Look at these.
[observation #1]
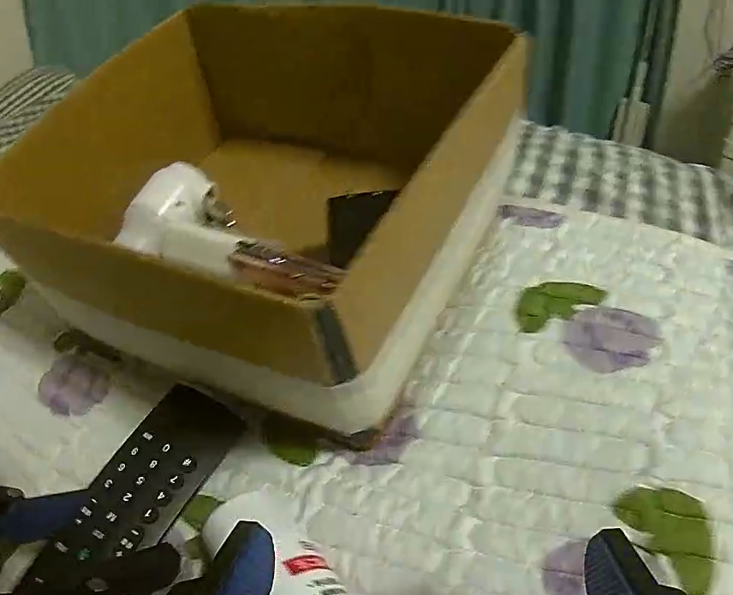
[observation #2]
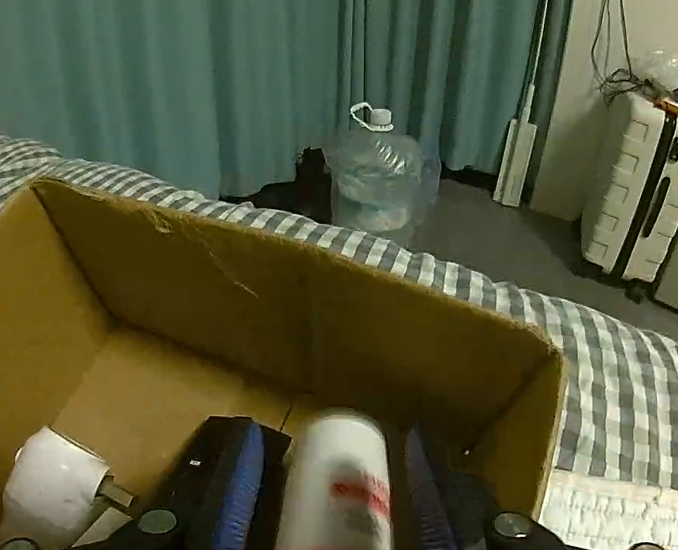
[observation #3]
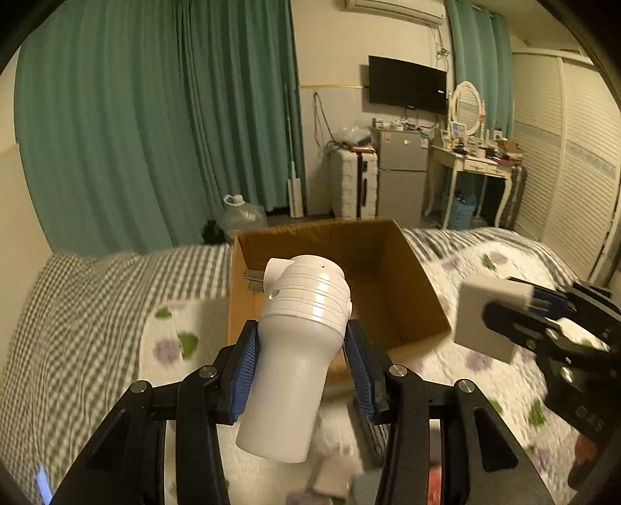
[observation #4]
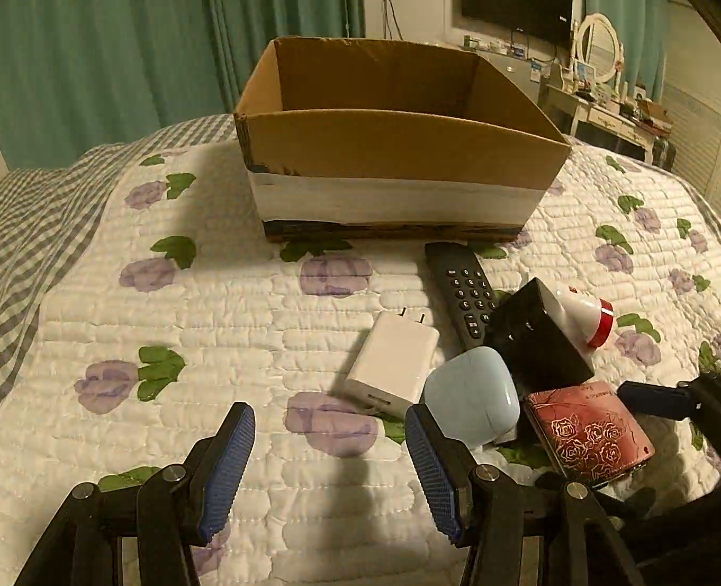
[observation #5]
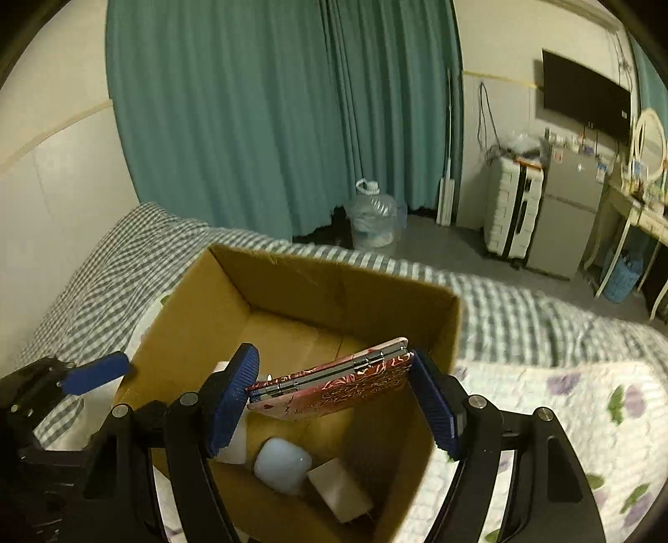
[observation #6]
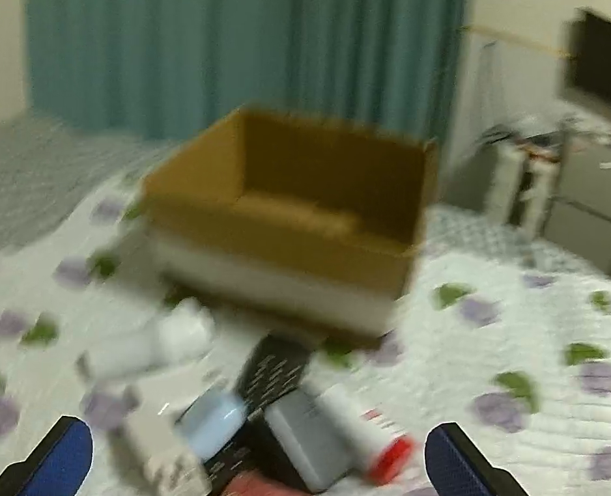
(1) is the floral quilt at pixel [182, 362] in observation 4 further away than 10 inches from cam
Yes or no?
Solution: No.
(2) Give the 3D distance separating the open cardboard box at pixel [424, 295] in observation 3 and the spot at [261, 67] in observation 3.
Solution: 83 inches.
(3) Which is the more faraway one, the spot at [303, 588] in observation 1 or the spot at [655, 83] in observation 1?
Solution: The spot at [655, 83] in observation 1.
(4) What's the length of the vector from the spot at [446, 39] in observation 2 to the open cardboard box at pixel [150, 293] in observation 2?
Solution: 74 inches.
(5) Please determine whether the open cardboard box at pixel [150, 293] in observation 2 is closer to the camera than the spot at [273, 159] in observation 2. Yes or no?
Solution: Yes.
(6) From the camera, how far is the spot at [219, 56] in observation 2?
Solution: 53 inches.
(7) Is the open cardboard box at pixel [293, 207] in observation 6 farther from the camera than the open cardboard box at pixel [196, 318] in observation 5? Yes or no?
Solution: Yes.
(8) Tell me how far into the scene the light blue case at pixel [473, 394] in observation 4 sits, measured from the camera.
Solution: 6 inches.
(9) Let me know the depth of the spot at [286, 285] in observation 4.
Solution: 9 inches.
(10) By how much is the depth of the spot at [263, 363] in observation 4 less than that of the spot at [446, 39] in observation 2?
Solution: 62 inches.
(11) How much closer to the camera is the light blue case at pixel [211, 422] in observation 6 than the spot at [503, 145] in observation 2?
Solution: 64 inches.
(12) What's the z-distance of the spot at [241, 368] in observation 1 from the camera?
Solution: 7 inches.
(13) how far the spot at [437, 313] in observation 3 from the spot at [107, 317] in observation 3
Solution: 21 inches.
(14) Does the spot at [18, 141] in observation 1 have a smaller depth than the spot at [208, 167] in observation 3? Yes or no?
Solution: Yes.
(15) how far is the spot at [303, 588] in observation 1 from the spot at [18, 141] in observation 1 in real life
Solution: 10 inches.
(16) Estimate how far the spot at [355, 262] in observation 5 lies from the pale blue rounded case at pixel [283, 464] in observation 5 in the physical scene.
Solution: 11 inches.
